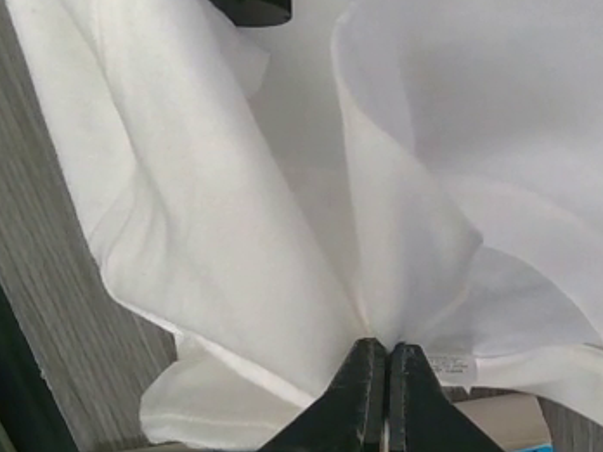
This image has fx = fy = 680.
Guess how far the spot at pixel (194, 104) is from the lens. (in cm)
17.0 cm
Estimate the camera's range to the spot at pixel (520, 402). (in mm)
267 mm
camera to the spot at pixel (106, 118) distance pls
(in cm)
22.1 cm
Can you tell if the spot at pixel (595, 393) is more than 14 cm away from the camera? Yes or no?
yes
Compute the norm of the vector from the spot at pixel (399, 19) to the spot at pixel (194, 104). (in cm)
8.6 cm
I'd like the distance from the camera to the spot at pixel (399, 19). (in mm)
222 mm
